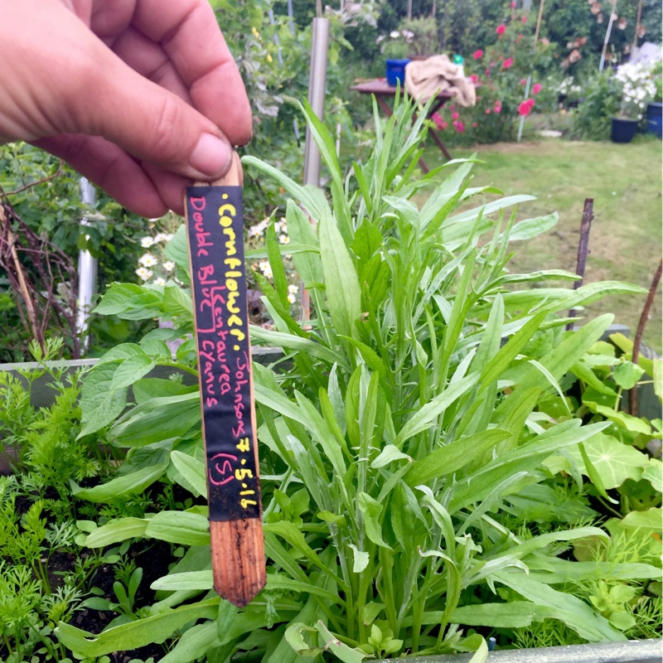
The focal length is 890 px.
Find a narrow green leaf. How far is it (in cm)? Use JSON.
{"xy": [134, 630], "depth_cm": 54.4}
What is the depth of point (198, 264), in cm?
47.6
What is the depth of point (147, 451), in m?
0.693
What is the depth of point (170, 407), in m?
0.658
